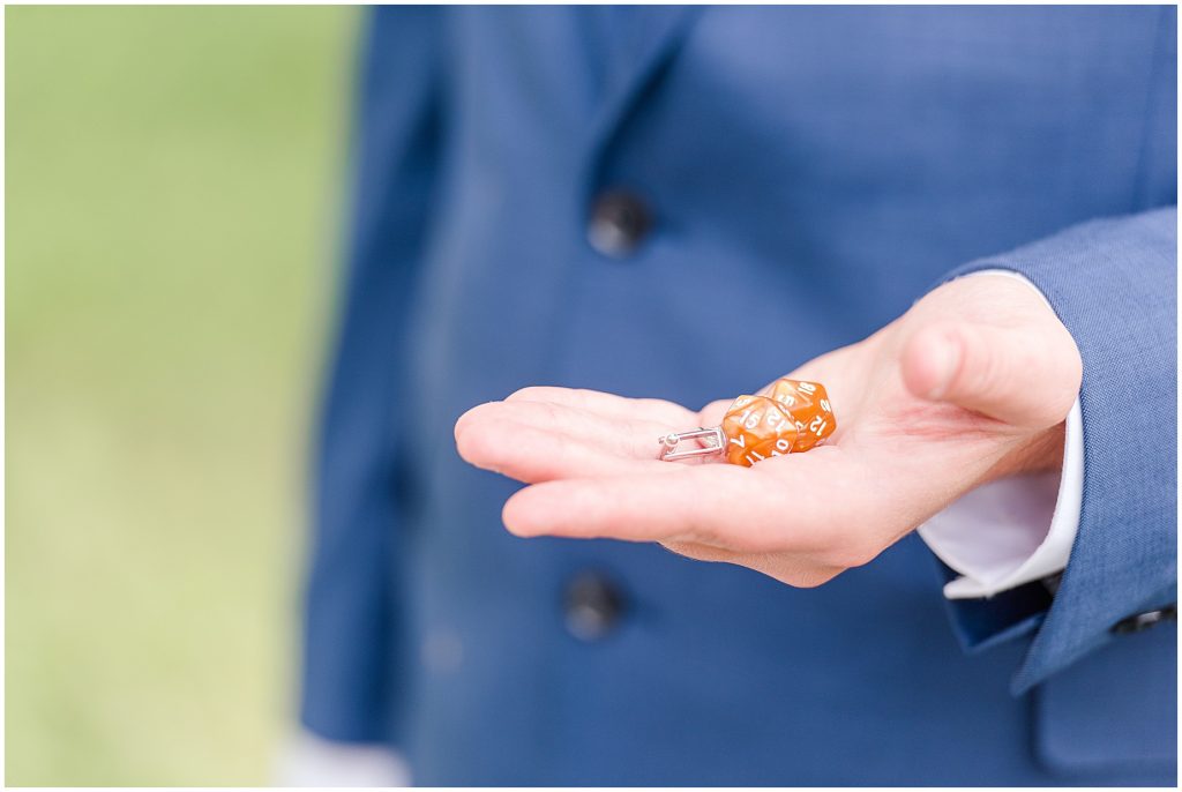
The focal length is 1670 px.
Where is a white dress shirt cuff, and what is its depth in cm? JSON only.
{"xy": [1011, 521], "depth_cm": 45.0}
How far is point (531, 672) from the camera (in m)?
0.56
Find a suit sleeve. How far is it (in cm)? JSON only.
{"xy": [372, 390], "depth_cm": 68.4}
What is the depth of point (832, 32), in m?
0.48
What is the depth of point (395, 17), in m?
0.64
